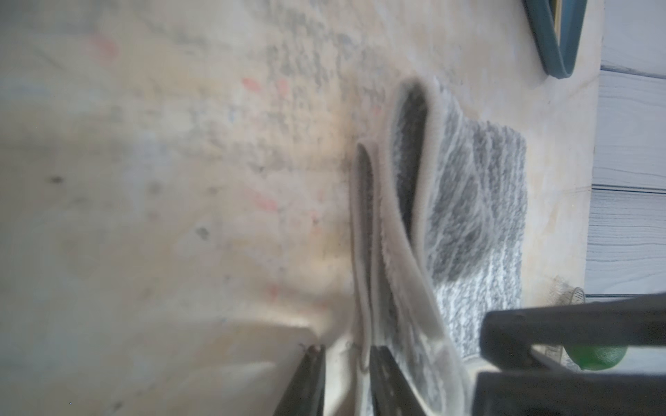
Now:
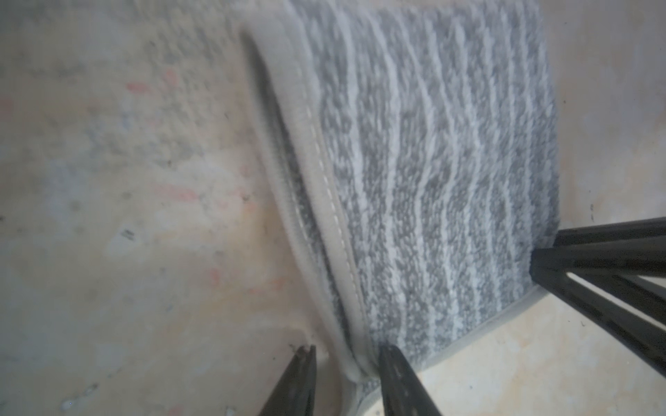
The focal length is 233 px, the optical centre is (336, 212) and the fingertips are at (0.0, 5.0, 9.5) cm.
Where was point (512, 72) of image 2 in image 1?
[512, 176]
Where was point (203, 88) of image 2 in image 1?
[306, 108]
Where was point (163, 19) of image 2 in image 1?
[290, 31]
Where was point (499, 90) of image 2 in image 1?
[505, 185]
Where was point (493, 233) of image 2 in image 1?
[479, 285]
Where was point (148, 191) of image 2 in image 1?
[235, 192]
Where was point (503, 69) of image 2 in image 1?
[509, 172]
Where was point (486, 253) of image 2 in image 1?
[472, 299]
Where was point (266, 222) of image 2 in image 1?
[326, 247]
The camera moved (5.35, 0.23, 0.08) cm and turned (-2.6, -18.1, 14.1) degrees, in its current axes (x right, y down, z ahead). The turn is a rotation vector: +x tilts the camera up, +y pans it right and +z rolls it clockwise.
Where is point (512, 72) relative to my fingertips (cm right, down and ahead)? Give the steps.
In image 1: (512, 176)
Lens distortion: small
Without the rotation = (512, 176) rotated by (2.6, 18.1, -14.1) degrees = (650, 79)
Shift in x = 650 - 512 = 138 px
Pixels from centre = 650 - 336 = 314 px
Depth = (focal length × move right - pixels from centre × move ahead) / shift = (233 × 5.35 - 314 × 0.08) / 138 = (1246.55 - 25.12) / 138 = 1221.43 / 138 = 8.9 cm
Right of the camera ≈ 6.7 cm
Down from the camera ≈ -5.0 cm
From the fingertips = (right, down, depth) - fingertips = (6.7, -5.0, 8.9) - (0.0, 5.0, 9.5) = (6.7, -10.0, -0.6) cm
Is that point where the fingertips would close? no
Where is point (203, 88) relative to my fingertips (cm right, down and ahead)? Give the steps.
In image 1: (306, 108)
Lens distortion: small
Without the rotation = (306, 108) rotated by (2.6, 18.1, -14.1) degrees = (353, 98)
Shift in x = 353 - 203 = 150 px
Pixels from centre = 353 - 336 = 17 px
Depth = (focal length × move right - pixels from centre × move ahead) / shift = (233 × 5.35 - 17 × 0.08) / 150 = (1246.55 - 1.36) / 150 = 1245.19 / 150 = 8.3 cm
Right of the camera ≈ -4.8 cm
Down from the camera ≈ -4.2 cm
From the fingertips = (right, down, depth) - fingertips = (-4.8, -4.2, 8.3) - (0.0, 5.0, 9.5) = (-4.8, -9.2, -1.2) cm
Is that point where the fingertips would close? no
